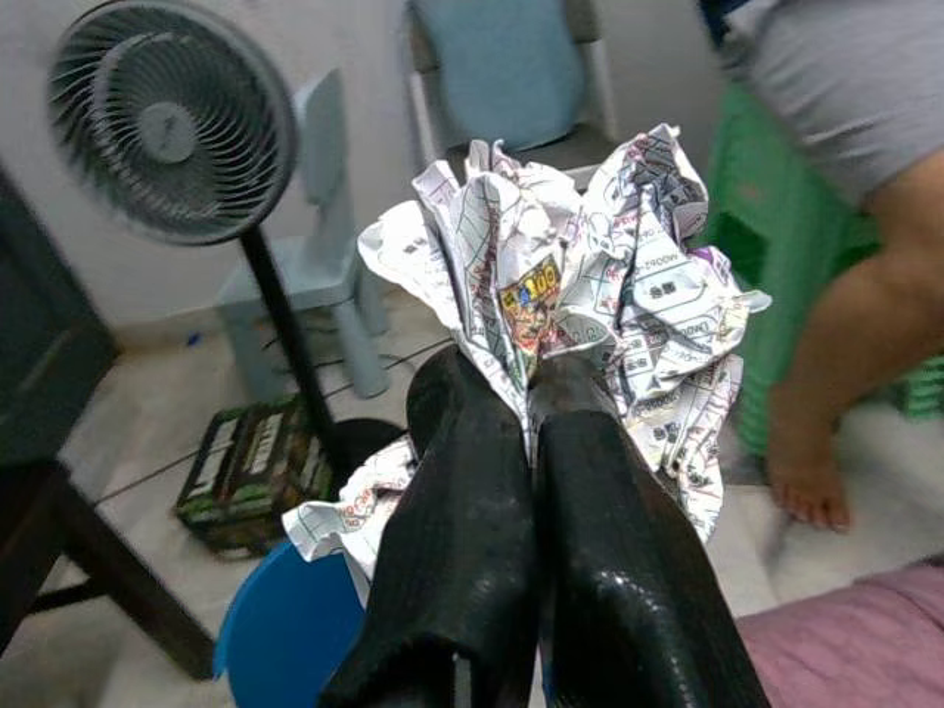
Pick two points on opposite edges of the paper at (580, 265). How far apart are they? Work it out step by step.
Actual size ≈ 7.1 cm
Edges: (472, 141), (720, 426)
Size in the image = √((720 - 472)² + (426 - 141)²) = 378 px
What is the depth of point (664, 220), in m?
0.12
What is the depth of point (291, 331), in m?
0.92
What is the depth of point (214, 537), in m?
0.95
